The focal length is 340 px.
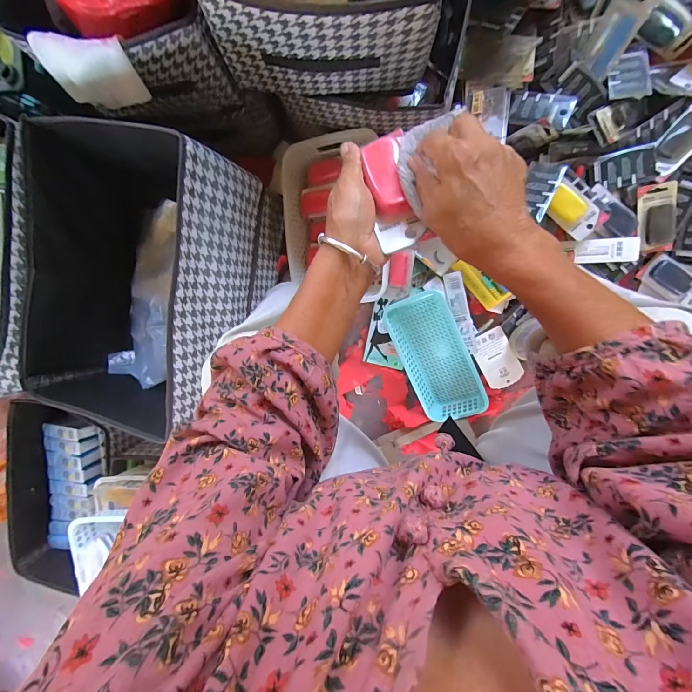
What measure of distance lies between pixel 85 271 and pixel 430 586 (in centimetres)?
69.3

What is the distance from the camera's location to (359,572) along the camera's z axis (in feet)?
0.564

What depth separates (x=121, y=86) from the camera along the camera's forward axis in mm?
462

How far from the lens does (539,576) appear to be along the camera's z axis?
0.535ft

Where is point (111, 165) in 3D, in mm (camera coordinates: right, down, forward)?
(-430, -332, 617)

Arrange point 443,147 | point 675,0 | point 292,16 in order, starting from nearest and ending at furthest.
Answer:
point 443,147
point 292,16
point 675,0

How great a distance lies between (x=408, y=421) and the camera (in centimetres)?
73.6

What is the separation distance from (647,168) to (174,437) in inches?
31.60

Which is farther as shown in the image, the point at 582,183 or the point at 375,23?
the point at 582,183

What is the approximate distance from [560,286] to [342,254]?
0.161 m

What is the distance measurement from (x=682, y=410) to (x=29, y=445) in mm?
1163

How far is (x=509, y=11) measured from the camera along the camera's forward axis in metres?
0.544

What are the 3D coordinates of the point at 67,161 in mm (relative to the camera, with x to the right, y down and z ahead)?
(-450, -299, 542)

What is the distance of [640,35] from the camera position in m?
0.563

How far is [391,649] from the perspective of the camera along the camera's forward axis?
143 mm

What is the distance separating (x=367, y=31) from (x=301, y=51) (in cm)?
9.1

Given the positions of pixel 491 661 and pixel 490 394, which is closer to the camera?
pixel 491 661

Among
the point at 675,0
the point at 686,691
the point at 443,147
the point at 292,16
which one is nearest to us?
the point at 686,691

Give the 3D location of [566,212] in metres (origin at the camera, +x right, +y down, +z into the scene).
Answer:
(0.377, -0.228, 0.572)

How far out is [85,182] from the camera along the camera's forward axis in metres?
0.575

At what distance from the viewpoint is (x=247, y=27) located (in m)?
0.401

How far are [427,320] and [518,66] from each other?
1.481ft

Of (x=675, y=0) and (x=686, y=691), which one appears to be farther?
(x=675, y=0)
